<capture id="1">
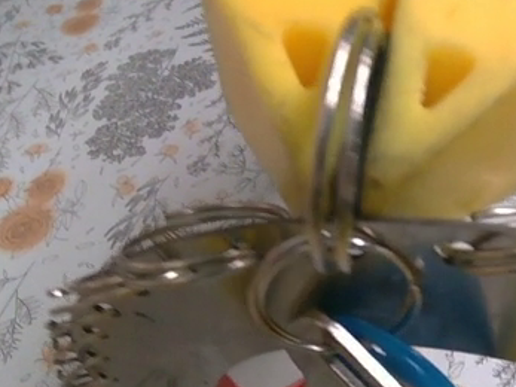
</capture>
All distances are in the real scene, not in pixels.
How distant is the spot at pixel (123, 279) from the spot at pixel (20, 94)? approximately 0.537 meters
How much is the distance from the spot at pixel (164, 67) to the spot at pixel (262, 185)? approximately 0.192 meters
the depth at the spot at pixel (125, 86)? approximately 0.547 meters
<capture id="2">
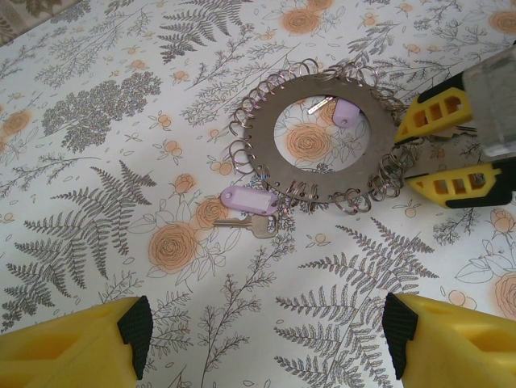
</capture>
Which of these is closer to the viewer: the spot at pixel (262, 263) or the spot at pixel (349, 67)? the spot at pixel (262, 263)
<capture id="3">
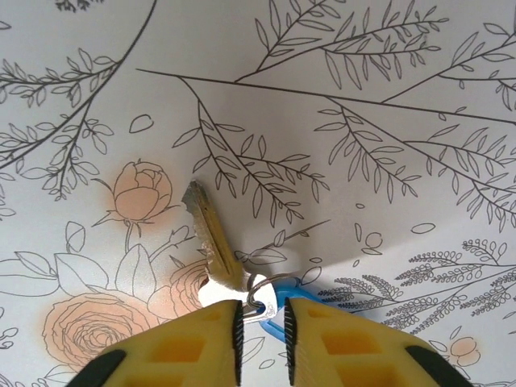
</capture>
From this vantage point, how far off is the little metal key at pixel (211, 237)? approximately 0.096 meters
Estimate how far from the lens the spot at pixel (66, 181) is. approximately 0.087 meters
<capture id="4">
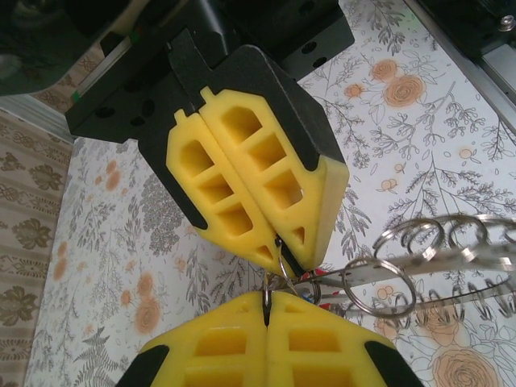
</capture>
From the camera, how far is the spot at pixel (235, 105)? approximately 0.091 meters
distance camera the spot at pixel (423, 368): approximately 0.228 meters
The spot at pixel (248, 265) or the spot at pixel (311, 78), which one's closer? the spot at pixel (248, 265)
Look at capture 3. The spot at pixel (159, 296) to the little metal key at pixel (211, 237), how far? approximately 0.029 meters
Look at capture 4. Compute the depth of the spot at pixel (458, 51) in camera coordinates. approximately 0.310 meters
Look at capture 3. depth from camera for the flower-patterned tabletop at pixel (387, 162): approximately 0.092 meters
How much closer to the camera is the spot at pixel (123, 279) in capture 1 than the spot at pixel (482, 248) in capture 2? 0.145 meters
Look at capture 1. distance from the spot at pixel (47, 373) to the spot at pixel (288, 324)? approximately 0.314 meters
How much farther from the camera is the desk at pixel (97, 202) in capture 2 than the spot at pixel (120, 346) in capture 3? 0.212 meters
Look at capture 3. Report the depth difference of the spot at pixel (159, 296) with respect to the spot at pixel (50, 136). approximately 0.021 meters
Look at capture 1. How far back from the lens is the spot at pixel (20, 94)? approximately 0.570 meters
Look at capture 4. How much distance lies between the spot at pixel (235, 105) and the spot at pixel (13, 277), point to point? approximately 0.670 meters
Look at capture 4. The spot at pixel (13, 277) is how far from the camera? approximately 0.563 meters
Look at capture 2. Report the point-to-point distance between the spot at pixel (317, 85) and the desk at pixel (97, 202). approximately 0.234 meters
